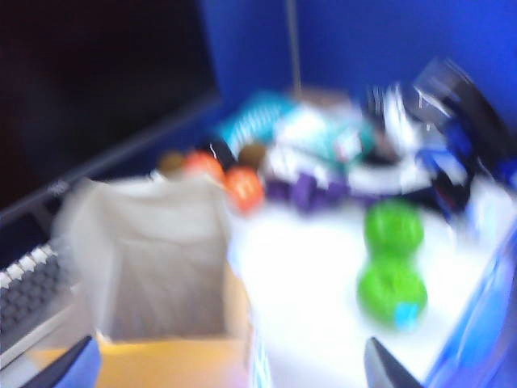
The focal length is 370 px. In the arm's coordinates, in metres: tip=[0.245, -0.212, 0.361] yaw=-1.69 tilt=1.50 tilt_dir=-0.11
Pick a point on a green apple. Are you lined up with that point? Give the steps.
Green apple: at (393, 230)
Where the gripper would land if it went straight down: below the image
Offset right in the image ~ 0.134 m
Offset up in the image ~ 0.331 m
Image right, in the arm's axes = (cos(yaw), sin(yaw)) = (cos(-1.69), sin(-1.69)) = (-0.119, -0.993)
Image up, in the arm's axes = (-sin(yaw), cos(yaw)) = (0.993, -0.119)
Move = offset right * image right + offset up * image up = 0.134 * (-0.119, -0.993) + 0.331 * (0.993, -0.119) = (0.313, -0.172) m
Goal = tip + move = (0.245, -0.212) + (0.313, -0.172) = (0.558, -0.384) m
Distance to move = sqrt(0.313**2 + (-0.172)**2) = 0.357 m
Lined up (within 0.02 m)? 0.357 >= 0.02, so no
